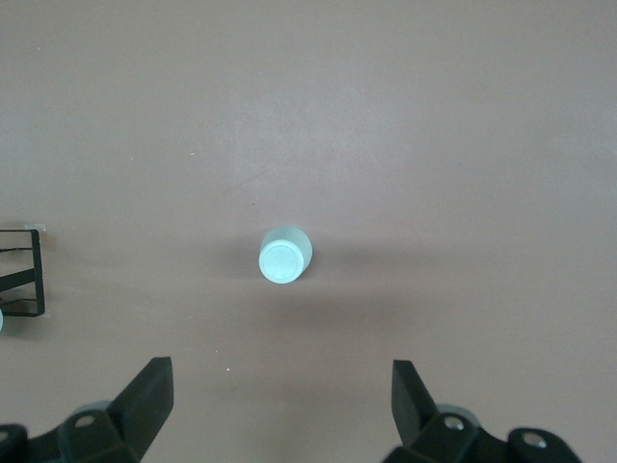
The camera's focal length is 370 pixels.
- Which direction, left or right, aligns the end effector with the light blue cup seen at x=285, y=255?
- Left
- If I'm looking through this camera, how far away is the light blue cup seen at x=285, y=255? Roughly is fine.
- 46 centimeters
